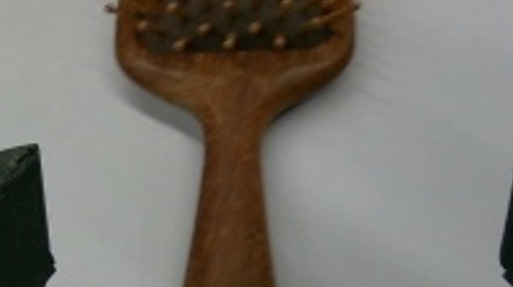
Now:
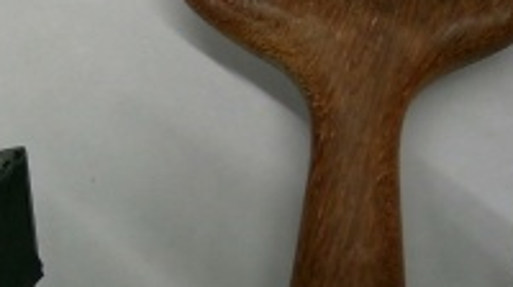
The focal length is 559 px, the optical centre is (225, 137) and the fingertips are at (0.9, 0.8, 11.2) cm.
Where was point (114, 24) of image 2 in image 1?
[79, 98]
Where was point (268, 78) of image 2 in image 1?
[176, 117]
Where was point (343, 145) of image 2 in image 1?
[221, 142]
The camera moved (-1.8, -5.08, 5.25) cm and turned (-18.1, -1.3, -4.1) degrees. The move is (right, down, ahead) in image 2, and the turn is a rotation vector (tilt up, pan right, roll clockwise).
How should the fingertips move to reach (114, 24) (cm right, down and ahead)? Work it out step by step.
Match in image 1: (79, 98)
Lens distortion: small
With the camera's turn undone = (79, 98) rotated by (18.1, 1.3, 4.1) degrees = (92, -100)
Disparity in y = -100 - 24 = -124 px
Pixels from centre = -100 - 137 = -237 px
Depth = (focal length * move down - pixels from centre * move ahead) / disparity = (559 * (-5.08) - (-237) * 5.25) / (-124) = (-2839.72 - (-1244.25)) / (-124) = -1595.47 / (-124) = 12.9 cm
Right of the camera = (x - centre x) * depth / focal length = (114 - 225) * 12.9 / 559 = -2.6 cm
Down from the camera = (y - centre y) * depth / focal length = (24 - 137) * 12.9 / 559 = -2.6 cm
From the fingertips = (right, down, depth) - fingertips = (-2.6, -2.6, 12.9) - (0.9, 0.8, 11.2) = (-3.5, -3.4, 1.7) cm
Between the fingers? no
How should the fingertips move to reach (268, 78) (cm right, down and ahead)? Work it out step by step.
Match in image 1: (176, 117)
Lens distortion: small
With the camera's turn undone = (176, 117) rotated by (18.1, 1.3, 4.1) degrees = (194, -71)
Disparity in y = -71 - 78 = -149 px
Pixels from centre = -71 - 137 = -208 px
Depth = (focal length * move down - pixels from centre * move ahead) / disparity = (559 * (-5.08) - (-208) * 5.25) / (-149) = (-2839.72 - (-1092)) / (-149) = -1747.72 / (-149) = 11.7 cm
Right of the camera = (x - centre x) * depth / focal length = (268 - 225) * 11.7 / 559 = 0.9 cm
Down from the camera = (y - centre y) * depth / focal length = (78 - 137) * 11.7 / 559 = -1.2 cm
From the fingertips = (right, down, depth) - fingertips = (0.9, -1.2, 11.7) - (0.9, 0.8, 11.2) = (0.0, -2.0, 0.5) cm
Between the fingers? no
